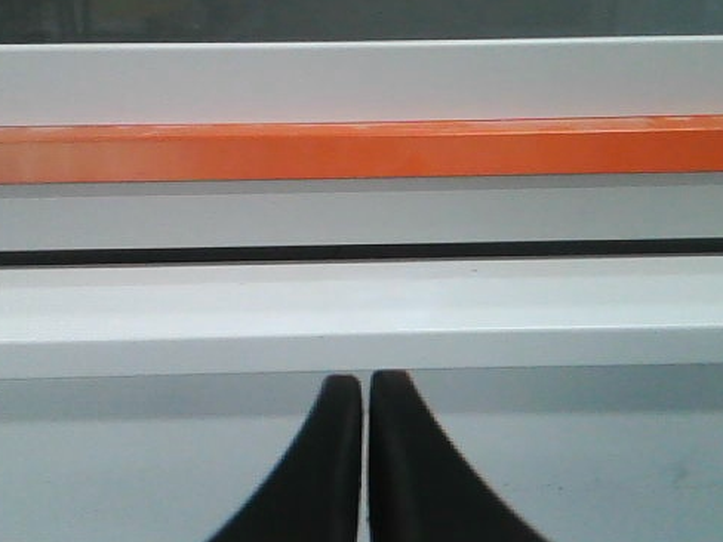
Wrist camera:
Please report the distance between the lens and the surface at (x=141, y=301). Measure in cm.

Around 33.1 cm.

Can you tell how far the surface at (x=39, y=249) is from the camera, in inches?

That's 13.7 in.

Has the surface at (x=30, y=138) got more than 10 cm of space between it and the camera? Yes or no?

yes

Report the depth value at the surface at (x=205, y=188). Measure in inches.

Estimated at 13.4 in.

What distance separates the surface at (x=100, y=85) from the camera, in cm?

32.1 cm from the camera.

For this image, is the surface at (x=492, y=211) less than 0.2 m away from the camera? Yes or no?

no

